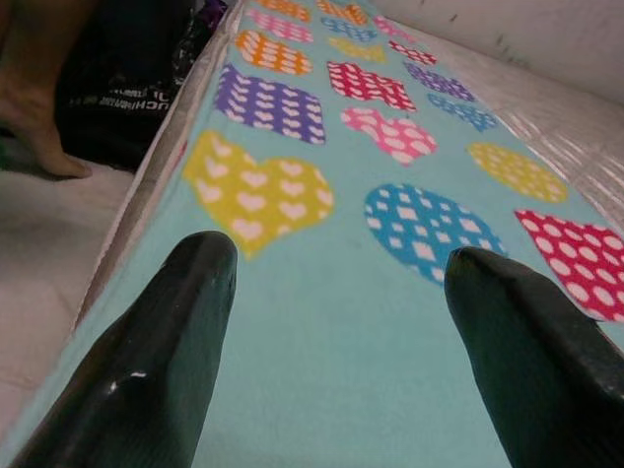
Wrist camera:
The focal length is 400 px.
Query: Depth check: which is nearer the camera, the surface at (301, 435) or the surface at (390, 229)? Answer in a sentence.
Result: In the comparison between the surface at (301, 435) and the surface at (390, 229), the closer to the camera is the surface at (301, 435).
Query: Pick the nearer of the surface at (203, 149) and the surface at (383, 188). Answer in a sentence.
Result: Measured from the camera, the closer of the surface at (203, 149) and the surface at (383, 188) is the surface at (203, 149).
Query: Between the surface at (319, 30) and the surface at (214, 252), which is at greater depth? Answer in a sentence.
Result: Of the surface at (319, 30) and the surface at (214, 252), the one with the larger depth is the surface at (319, 30).
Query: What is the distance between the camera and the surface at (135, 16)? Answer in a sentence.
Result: From the viewpoint of this photo, the surface at (135, 16) is 861 mm away.
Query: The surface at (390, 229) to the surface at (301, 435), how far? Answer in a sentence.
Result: As the crow flies, the surface at (390, 229) to the surface at (301, 435) is 184 mm.
